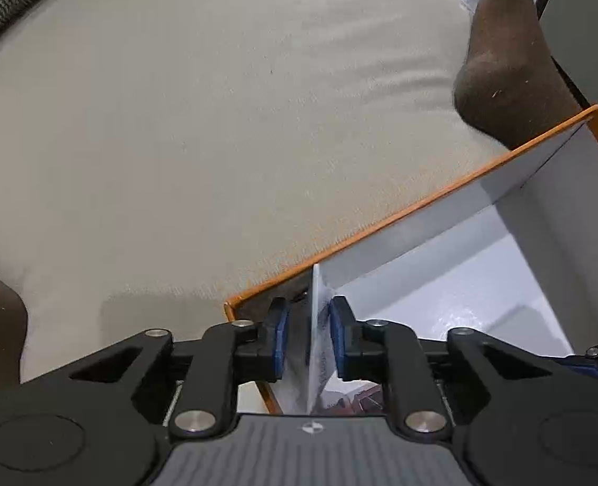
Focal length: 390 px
<question>what depth is the surface at (x=22, y=140) at</question>
<answer>32.9 cm.</answer>
<question>How far off is the surface at (x=261, y=51) from whoever took this picture?</question>
<answer>31.8 cm.</answer>
<question>Figure out whether the surface at (x=50, y=291) or the surface at (x=580, y=322) is nearer the camera.</question>
<answer>The surface at (x=580, y=322).</answer>
<question>Tell me the distance from the camera to the surface at (x=408, y=311).</question>
<answer>25.1 cm.</answer>
<question>please estimate depth for the surface at (x=417, y=391)</question>
<answer>7.1 cm.</answer>
